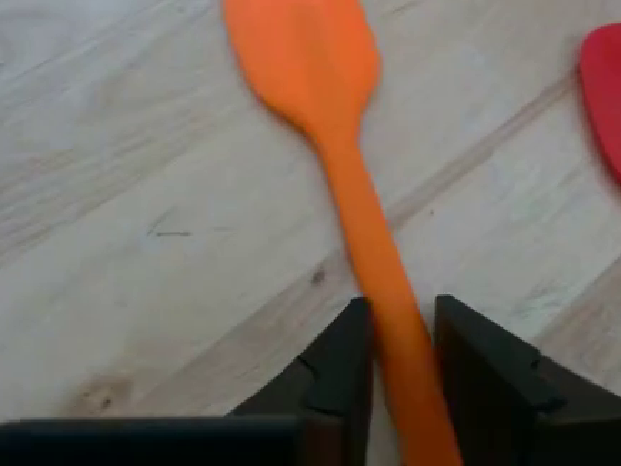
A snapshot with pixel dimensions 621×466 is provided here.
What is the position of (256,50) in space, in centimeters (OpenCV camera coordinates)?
(-1.2, -4.2, 10.8)

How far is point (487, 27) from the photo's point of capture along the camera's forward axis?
106 millimetres

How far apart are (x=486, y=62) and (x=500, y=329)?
6.1cm

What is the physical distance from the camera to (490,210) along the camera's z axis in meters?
0.09

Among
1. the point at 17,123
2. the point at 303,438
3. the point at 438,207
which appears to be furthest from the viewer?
the point at 17,123

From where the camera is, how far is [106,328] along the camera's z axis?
98 mm

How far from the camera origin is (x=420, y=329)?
3.46 inches

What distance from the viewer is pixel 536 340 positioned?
85mm

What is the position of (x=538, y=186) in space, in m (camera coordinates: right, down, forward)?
(0.048, -0.010, 0.093)

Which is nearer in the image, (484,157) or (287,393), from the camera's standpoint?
(287,393)

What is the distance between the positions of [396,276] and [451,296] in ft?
0.05

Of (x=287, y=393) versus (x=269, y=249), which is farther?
(x=269, y=249)

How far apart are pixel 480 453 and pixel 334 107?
73 millimetres

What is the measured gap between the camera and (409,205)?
0.10 meters

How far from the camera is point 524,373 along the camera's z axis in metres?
0.07

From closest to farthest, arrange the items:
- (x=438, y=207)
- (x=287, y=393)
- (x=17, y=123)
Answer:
(x=287, y=393) → (x=438, y=207) → (x=17, y=123)

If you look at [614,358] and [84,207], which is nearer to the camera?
[614,358]

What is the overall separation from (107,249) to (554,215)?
3.73 inches

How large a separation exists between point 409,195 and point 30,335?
3.27 inches

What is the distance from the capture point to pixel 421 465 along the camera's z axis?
3.23 inches

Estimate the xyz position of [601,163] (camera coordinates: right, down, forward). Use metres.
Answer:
(0.062, -0.015, 0.093)

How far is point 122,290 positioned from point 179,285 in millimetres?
12

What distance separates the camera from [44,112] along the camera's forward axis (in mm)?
115
